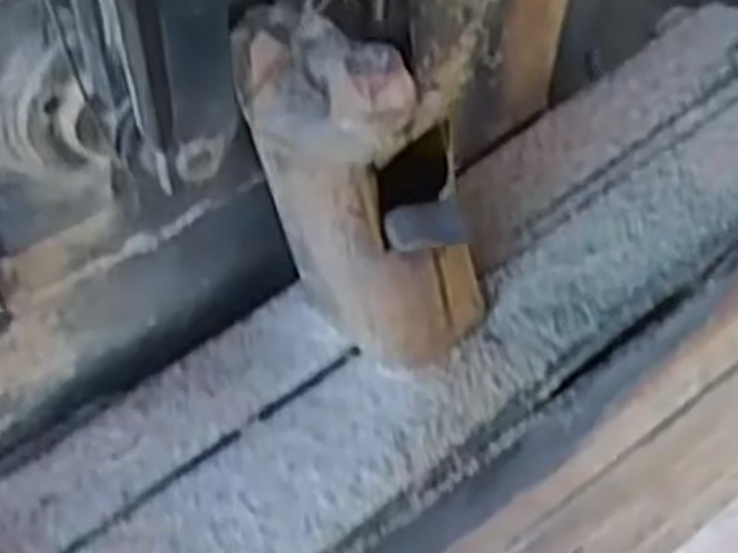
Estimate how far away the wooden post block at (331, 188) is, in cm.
92.4
